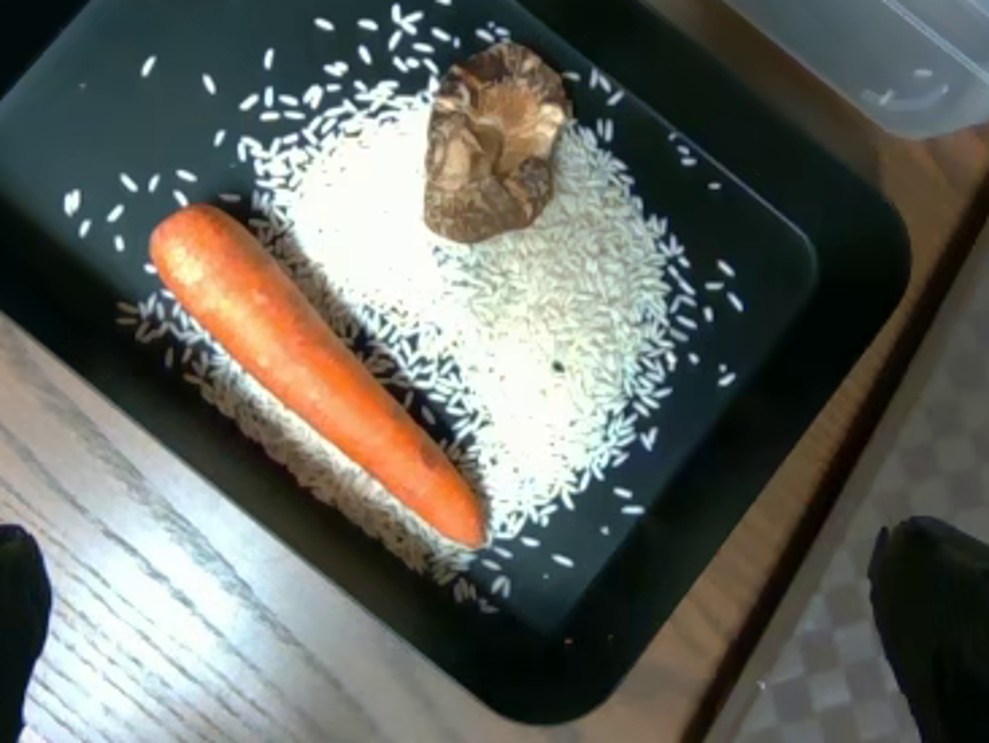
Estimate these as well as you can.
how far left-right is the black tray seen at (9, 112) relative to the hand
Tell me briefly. 14.7 cm left, approximately.
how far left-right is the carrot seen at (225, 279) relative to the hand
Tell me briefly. 6.8 cm left, approximately.
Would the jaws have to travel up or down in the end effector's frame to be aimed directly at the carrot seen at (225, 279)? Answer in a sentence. It's down in the gripper's frame.
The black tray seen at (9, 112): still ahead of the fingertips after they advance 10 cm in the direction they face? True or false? true
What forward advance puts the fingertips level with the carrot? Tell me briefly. 15.4 cm in the pointing direction.
